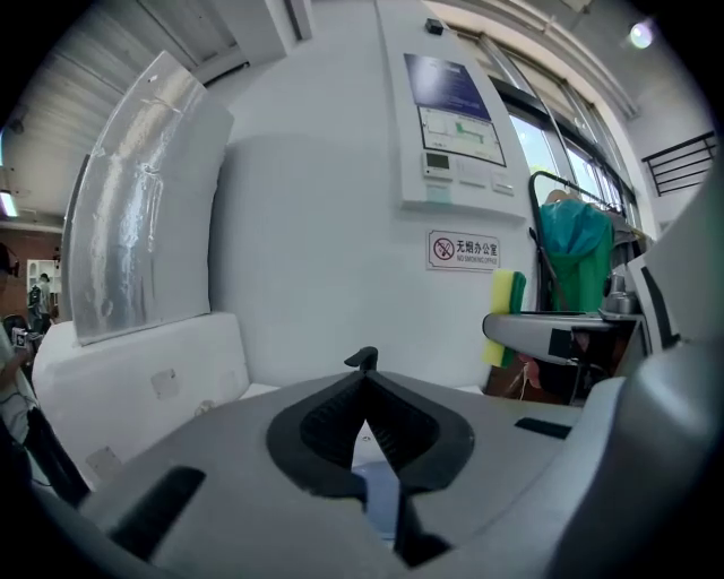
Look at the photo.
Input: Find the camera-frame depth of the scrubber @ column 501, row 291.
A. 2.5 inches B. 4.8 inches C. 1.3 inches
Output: B. 4.8 inches
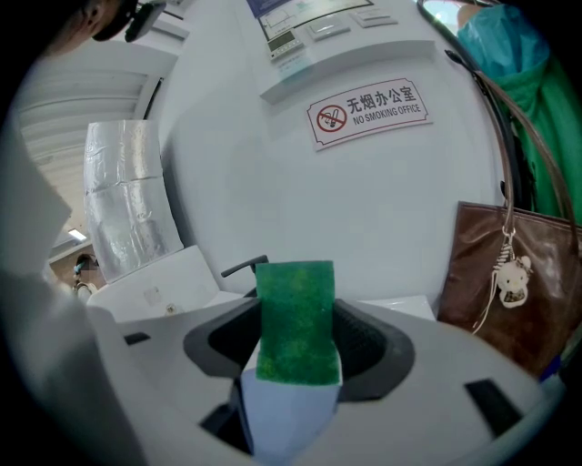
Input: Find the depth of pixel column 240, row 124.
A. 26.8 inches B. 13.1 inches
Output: B. 13.1 inches
